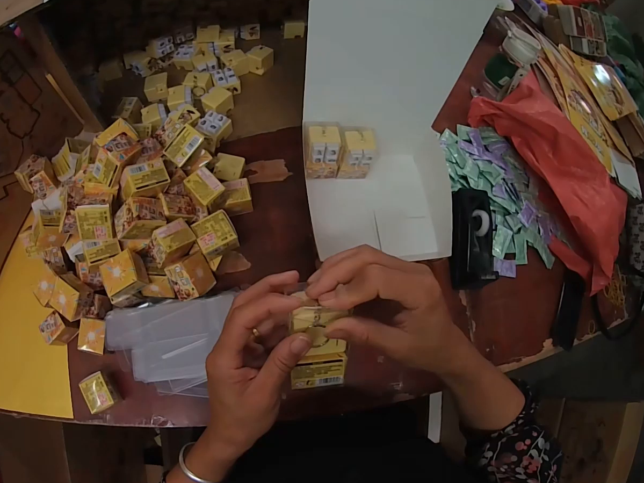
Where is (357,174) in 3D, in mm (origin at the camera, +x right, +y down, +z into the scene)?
(57, -106, 515)

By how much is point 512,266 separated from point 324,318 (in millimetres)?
447

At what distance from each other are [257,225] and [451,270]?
315 millimetres

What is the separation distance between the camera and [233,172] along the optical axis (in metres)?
0.46

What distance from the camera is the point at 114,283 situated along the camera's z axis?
340 mm

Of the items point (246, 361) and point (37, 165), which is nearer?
point (246, 361)

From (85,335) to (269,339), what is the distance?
0.29 metres

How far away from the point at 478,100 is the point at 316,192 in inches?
15.57

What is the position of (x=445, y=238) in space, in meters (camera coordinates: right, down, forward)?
(0.190, -0.008, 0.482)

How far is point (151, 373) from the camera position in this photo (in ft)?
1.15

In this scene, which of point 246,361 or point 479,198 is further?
point 479,198

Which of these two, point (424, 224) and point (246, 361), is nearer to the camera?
point (246, 361)

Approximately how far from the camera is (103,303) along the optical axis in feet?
1.25

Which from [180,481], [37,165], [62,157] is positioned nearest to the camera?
[180,481]

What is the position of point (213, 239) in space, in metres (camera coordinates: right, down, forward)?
(-0.135, -0.004, 0.398)

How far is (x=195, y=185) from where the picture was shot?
1.250ft

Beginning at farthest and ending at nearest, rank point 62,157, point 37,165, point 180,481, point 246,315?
point 62,157, point 37,165, point 180,481, point 246,315

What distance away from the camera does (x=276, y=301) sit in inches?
9.11

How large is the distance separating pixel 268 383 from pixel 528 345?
49.9cm

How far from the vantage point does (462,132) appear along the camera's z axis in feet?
1.96

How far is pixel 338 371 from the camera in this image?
27.2 centimetres

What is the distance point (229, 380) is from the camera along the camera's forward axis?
222 mm

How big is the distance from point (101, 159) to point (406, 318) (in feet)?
1.16
